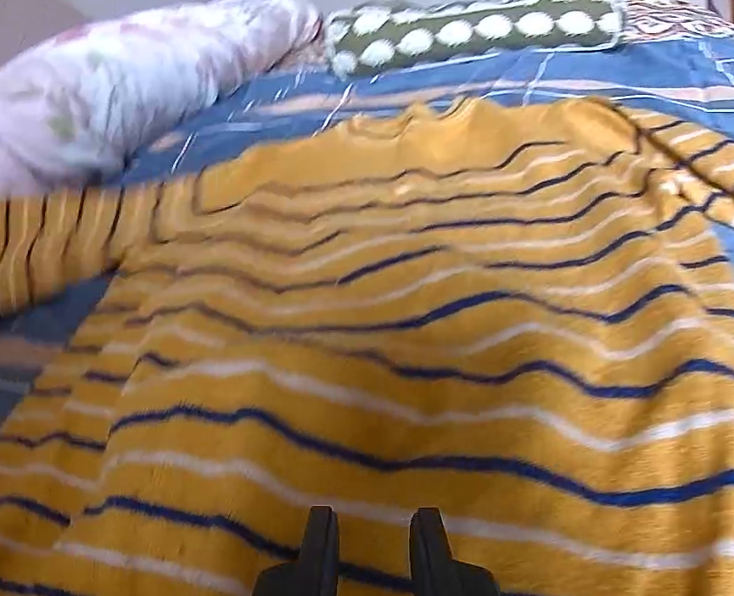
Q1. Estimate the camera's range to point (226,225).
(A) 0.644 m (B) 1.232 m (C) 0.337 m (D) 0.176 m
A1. C

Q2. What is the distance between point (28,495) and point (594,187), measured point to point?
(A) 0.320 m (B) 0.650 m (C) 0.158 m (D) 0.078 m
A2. A

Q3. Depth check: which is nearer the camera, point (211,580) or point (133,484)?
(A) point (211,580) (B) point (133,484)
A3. A

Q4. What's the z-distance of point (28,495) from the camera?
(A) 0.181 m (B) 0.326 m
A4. A

